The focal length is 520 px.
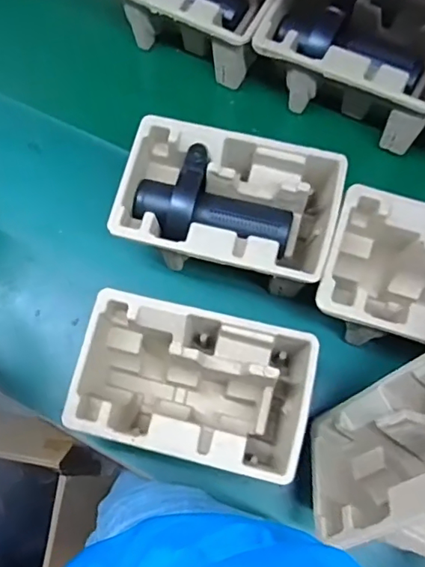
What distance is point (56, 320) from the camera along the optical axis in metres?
0.631

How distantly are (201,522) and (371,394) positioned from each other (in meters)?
0.214

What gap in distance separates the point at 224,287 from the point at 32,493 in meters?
0.752

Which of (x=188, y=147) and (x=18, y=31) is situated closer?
(x=188, y=147)

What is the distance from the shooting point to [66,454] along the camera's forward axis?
0.930 m

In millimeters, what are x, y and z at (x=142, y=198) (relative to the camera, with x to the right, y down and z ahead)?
(-79, -94, 581)

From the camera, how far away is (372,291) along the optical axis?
0.628 meters

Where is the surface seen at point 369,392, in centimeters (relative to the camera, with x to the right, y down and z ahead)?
(15.4, 10.9, 52.6)

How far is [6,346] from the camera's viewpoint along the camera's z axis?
62.4 cm

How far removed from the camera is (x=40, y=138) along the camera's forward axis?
2.338 ft

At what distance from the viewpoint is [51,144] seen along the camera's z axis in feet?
2.320

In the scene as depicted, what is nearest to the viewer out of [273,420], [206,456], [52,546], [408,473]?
[206,456]

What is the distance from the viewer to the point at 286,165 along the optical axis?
1.917 feet

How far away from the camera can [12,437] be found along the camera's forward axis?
2.967 ft

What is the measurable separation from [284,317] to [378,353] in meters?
0.112

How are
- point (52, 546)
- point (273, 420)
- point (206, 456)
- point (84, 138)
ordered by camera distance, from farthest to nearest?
point (52, 546), point (84, 138), point (273, 420), point (206, 456)

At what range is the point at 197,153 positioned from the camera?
0.580 meters

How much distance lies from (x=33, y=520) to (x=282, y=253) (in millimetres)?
869

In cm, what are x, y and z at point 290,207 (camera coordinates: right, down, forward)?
(8.5, -8.3, 59.3)

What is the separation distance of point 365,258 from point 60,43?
1.729 ft

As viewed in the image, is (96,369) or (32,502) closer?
(96,369)

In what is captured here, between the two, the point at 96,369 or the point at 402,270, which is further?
the point at 402,270

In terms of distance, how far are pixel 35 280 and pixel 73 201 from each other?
4.60 inches
